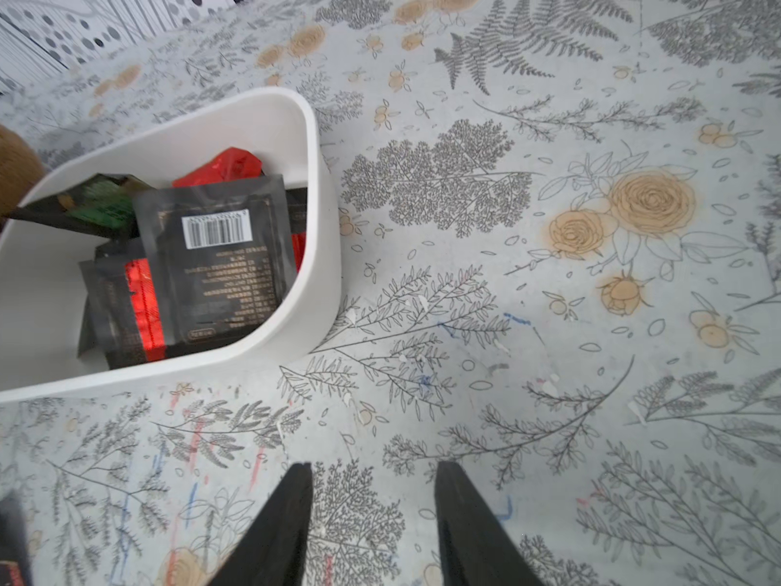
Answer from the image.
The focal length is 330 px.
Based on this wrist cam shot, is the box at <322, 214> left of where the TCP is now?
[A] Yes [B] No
A
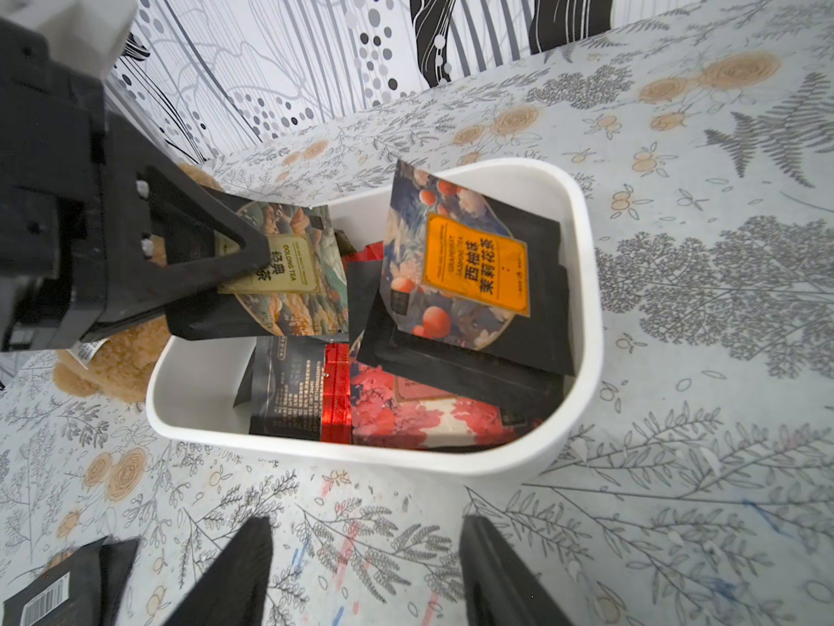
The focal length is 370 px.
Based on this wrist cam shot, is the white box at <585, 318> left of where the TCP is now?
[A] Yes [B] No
B
